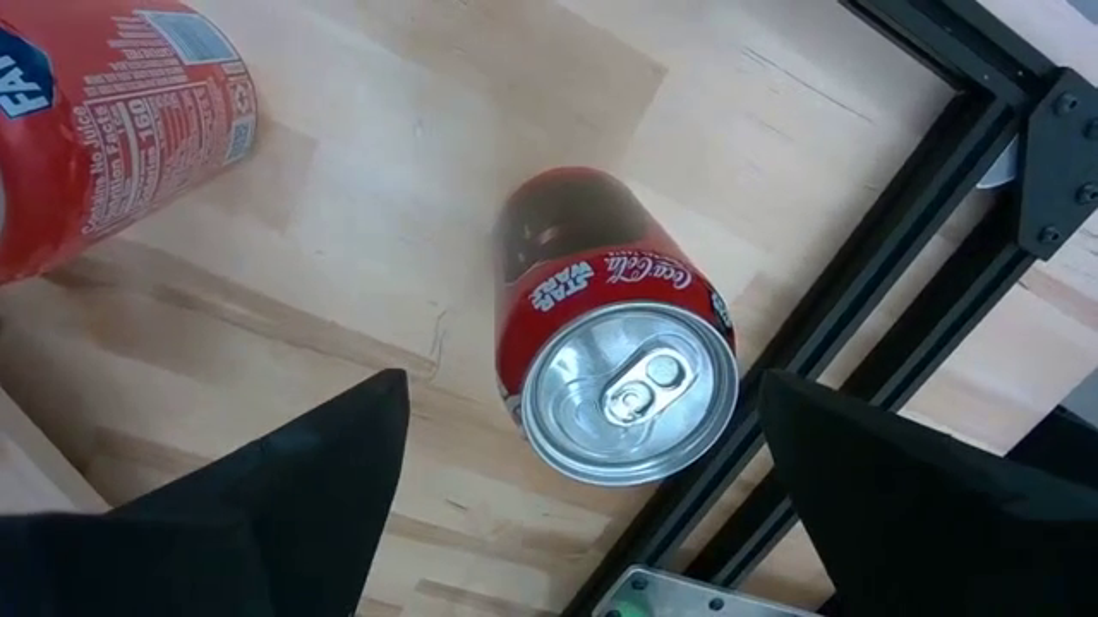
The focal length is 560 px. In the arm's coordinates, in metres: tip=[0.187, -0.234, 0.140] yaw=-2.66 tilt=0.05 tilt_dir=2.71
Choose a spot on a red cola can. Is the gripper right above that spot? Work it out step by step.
Red cola can: at (615, 340)
Spot straight below the gripper: (587, 345)
Error right in the picture ≈ 0.006 m
Error up in the picture ≈ 0.001 m
Picture right, in the arm's axes = (cos(yaw), sin(yaw)) = (cos(-2.66), sin(-2.66)) = (-0.886, -0.463)
Picture up, in the arm's axes = (-sin(yaw), cos(yaw)) = (0.463, -0.886)
Move = error right × picture right + error up × picture up = 0.006 × (-0.886, -0.463) + 0.001 × (0.463, -0.886) = (-0.005, -0.004) m
New position = tip + move = (0.187, -0.234) + (-0.005, -0.004) = (0.182, -0.238) m
Length of the move = √((-0.005)² + (-0.004)²) = 0.006 m
Lined up (within 0.02 m)? 0.006 < 0.02, so yes
